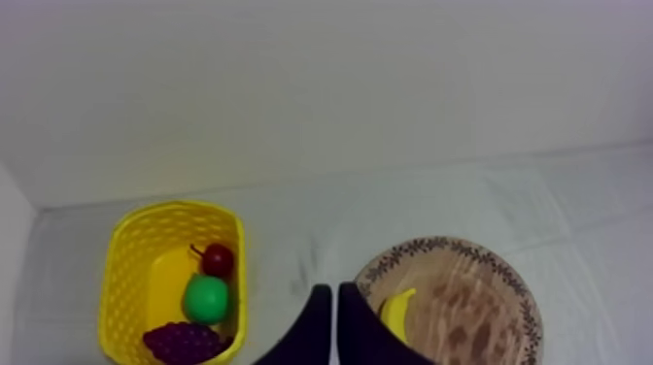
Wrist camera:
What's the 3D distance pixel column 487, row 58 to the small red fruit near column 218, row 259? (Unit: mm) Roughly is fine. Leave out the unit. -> 531
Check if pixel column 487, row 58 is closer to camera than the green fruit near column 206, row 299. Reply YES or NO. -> NO
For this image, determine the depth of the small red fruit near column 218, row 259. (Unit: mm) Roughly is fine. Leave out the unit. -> 533
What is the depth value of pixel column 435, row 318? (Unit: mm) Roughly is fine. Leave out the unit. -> 535
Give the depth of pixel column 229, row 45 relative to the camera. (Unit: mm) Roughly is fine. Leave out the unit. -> 464
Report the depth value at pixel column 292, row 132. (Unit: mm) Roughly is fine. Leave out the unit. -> 604
